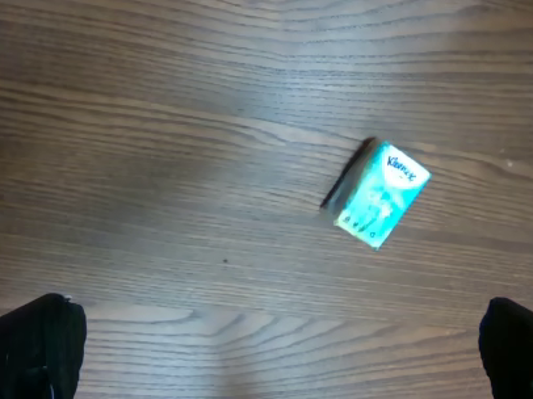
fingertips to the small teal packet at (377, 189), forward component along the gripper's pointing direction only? approximately 21.2cm
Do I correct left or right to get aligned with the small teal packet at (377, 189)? right
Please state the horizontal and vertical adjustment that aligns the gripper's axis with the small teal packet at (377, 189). right: 7.5cm, down: 8.8cm
